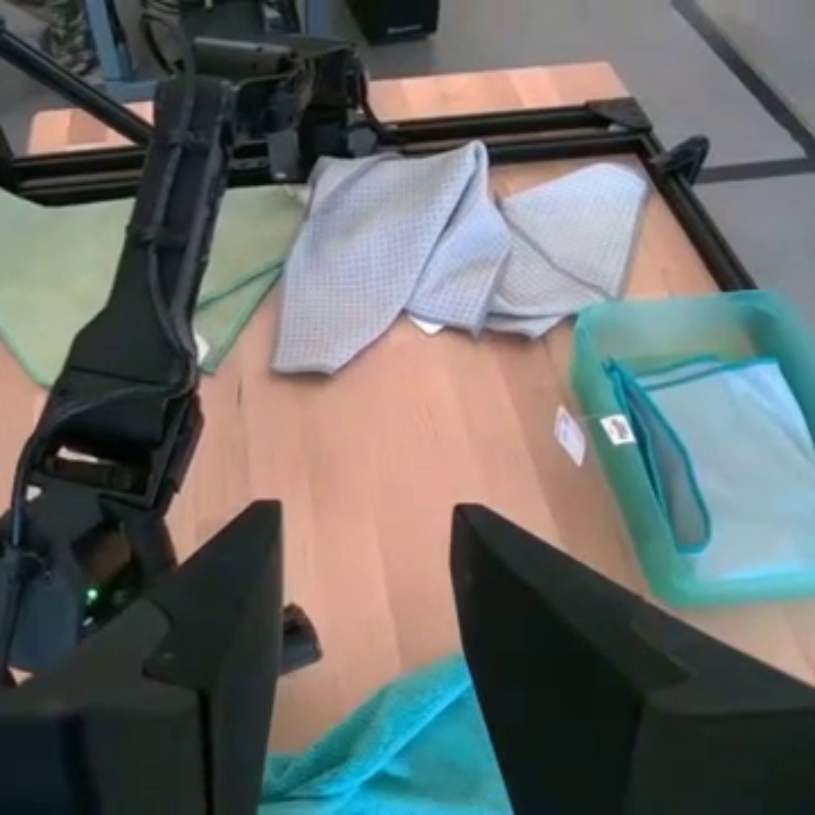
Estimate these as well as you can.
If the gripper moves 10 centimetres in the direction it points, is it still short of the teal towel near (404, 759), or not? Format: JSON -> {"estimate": true}
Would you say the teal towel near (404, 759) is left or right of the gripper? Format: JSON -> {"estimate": "right"}
